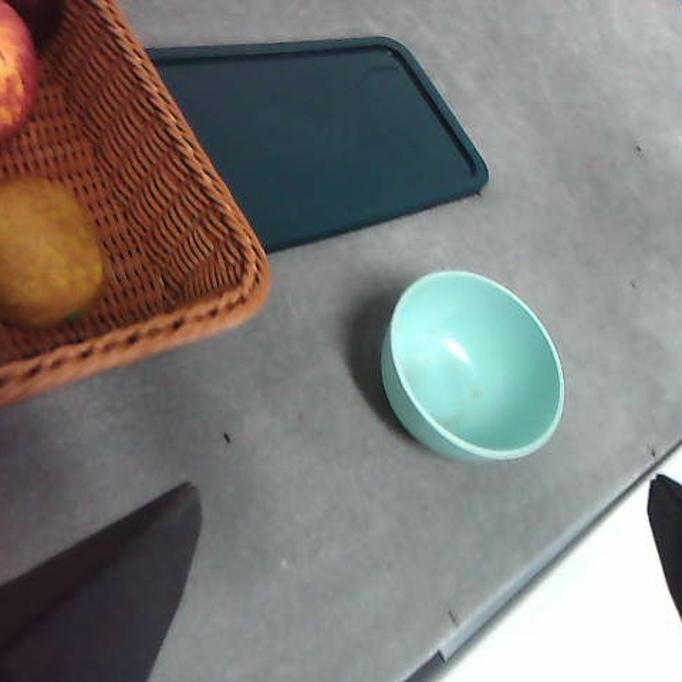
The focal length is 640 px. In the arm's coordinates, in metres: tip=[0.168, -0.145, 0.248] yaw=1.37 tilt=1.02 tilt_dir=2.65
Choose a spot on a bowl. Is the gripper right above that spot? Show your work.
Bowl: at (471, 368)
Going straight down, the gripper lands at: (216, 664)
Gap right in the picture: about 0.131 m
Gap up in the picture: about 0.182 m
Picture right, in the arm's axes = (cos(yaw), sin(yaw)) = (cos(1.37), sin(1.37)) = (0.199, 0.980)
Picture up, in the arm's axes = (-sin(yaw), cos(yaw)) = (-0.980, 0.199)
Move = gap right * picture right + gap up * picture up = 0.131 * (0.199, 0.980) + 0.182 * (-0.980, 0.199) = (-0.152, 0.165) m
Target = tip + move = (0.168, -0.145) + (-0.152, 0.165) = (0.016, 0.020) m
Distance to move = sqrt((-0.152)^2 + 0.165^2) = 0.224 m
Lined up (within 0.02 m)? 0.224 >= 0.02, so no
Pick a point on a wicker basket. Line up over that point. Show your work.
Wicker basket: at (108, 134)
Going straight down, the gripper lands at: (216, 664)
Gap right in the picture: about -0.113 m
Gap up in the picture: about 0.259 m
Picture right, in the arm's axes = (cos(yaw), sin(yaw)) = (cos(1.37), sin(1.37)) = (0.199, 0.980)
Picture up, in the arm's axes = (-sin(yaw), cos(yaw)) = (-0.980, 0.199)
Move = gap right * picture right + gap up * picture up = -0.113 * (0.199, 0.980) + 0.259 * (-0.980, 0.199) = (-0.276, -0.059) m
Target = tip + move = (0.168, -0.145) + (-0.276, -0.059) = (-0.108, -0.204) m
Distance to move = sqrt((-0.276)^2 + (-0.059)^2) = 0.282 m
Lined up before the move (within 0.02 m)? 0.282 >= 0.02, so no
